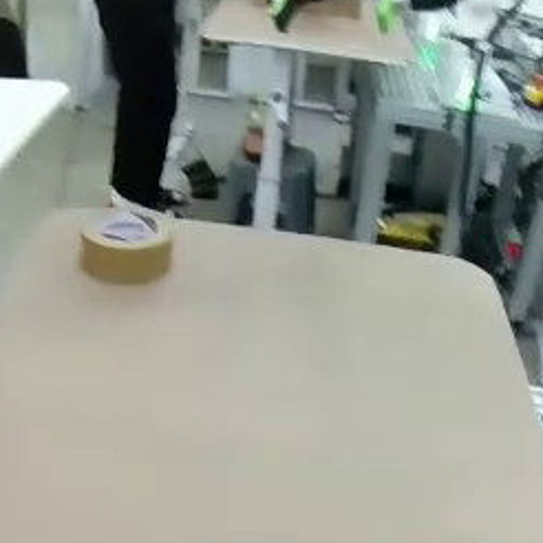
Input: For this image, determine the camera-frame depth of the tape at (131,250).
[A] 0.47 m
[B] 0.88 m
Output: B
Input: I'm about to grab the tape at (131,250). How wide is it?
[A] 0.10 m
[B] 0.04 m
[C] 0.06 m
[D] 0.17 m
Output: A
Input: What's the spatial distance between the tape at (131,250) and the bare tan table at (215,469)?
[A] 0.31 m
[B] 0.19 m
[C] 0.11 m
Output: A
